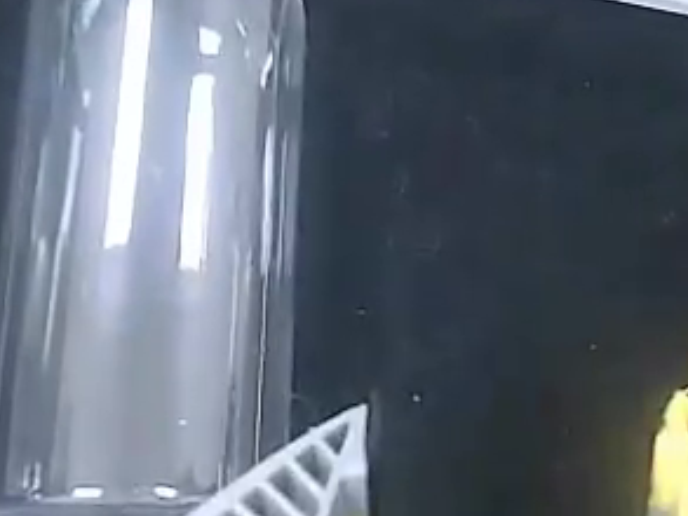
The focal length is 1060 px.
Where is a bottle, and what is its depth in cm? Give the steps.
Pixel: (137, 385)
Opposite edges: (15, 159), (295, 194)
Size in pixels = sqrt((295 - 15)**2 + (194 - 159)**2) = 282 px
Real size ~ 4.6 cm
Depth = focal length * real size / size in pixels = 1060 * 4.6 / 282 = 17.3 cm
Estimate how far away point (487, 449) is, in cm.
18.7
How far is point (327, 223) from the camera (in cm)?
19.3
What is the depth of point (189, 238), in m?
0.170
